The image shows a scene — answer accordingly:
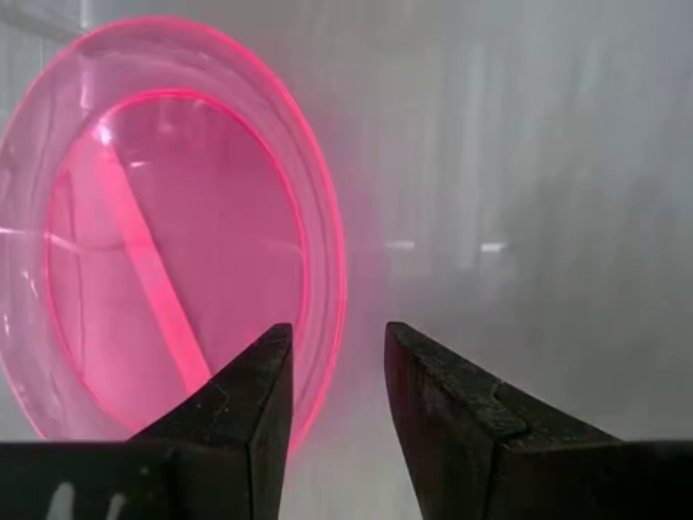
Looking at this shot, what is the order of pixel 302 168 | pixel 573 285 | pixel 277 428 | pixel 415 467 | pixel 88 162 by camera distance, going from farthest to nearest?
pixel 88 162 > pixel 302 168 > pixel 573 285 > pixel 415 467 > pixel 277 428

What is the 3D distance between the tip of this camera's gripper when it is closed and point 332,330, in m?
0.020

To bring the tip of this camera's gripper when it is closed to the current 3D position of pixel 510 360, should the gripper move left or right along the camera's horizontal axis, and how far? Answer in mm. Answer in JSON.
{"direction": "right", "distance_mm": 38}

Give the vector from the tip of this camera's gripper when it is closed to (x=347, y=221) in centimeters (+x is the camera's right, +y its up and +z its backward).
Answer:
(0.0, 3.0, -1.7)

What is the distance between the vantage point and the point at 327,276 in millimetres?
130

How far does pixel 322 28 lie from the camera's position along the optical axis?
128 millimetres

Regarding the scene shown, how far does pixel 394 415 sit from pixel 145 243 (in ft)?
0.358

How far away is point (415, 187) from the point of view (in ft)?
0.392

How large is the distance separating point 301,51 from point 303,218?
0.154 feet

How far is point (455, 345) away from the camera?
4.61 inches

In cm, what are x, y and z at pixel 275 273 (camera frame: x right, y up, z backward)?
(-2.1, -0.4, -13.8)

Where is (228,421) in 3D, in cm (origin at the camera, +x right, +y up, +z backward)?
(-1.5, -2.1, -6.0)

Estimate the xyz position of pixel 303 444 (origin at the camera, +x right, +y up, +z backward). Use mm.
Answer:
(-13, -54, -135)

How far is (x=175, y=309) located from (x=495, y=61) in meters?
0.120

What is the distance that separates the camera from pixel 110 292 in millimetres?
168

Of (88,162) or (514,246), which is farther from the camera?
(88,162)

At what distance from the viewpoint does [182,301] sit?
6.04 inches

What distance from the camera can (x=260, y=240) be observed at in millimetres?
140

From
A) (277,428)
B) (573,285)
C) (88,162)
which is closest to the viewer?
(277,428)

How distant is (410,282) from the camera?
0.397 feet

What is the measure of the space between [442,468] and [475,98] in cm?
8.2

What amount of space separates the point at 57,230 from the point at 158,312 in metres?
0.063

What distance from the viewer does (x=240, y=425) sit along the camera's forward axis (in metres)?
0.059

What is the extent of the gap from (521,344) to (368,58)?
81 mm

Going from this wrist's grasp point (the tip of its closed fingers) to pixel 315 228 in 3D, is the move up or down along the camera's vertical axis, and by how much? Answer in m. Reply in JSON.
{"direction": "up", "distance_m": 0.029}

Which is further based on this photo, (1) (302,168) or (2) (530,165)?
(1) (302,168)

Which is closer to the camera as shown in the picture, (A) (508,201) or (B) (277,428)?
(B) (277,428)
